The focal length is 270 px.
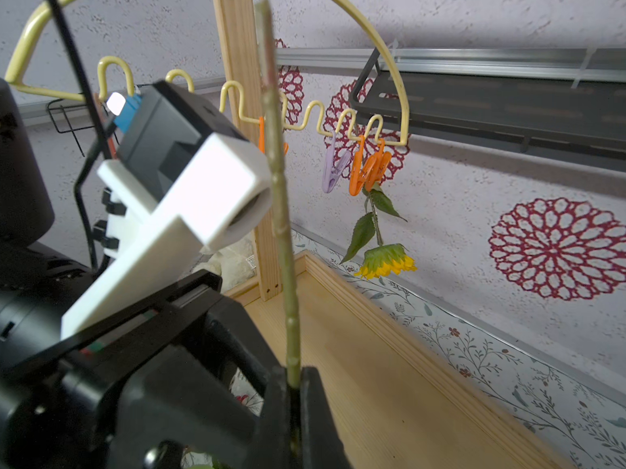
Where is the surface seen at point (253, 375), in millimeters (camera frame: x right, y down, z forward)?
(-23, 51, 104)

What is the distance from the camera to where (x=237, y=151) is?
0.09 m

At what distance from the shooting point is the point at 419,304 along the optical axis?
0.60 meters

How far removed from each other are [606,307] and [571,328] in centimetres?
6.4

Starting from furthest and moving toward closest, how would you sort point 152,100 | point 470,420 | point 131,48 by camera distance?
point 131,48 > point 470,420 > point 152,100

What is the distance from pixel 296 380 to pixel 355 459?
1.249 feet

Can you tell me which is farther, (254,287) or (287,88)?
(287,88)

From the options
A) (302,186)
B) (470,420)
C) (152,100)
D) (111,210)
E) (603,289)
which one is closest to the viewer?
(152,100)

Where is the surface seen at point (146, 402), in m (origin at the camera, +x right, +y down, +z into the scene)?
(-0.053, 0.050, 0.083)

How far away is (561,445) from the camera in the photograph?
397 millimetres

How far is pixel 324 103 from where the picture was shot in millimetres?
611

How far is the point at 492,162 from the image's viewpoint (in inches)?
18.33

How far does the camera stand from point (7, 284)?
108mm

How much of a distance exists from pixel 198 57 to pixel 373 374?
2.482ft

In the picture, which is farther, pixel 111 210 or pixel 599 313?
pixel 599 313

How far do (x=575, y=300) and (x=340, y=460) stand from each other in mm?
594

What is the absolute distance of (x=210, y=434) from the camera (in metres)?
0.09

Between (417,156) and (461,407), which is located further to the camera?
(417,156)

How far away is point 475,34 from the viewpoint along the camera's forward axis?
40.3 centimetres

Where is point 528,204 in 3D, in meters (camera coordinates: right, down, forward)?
(0.344, -0.046, 0.460)

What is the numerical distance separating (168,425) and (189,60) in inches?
29.52

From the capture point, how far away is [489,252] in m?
0.53

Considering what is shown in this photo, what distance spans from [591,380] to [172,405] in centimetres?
64.8
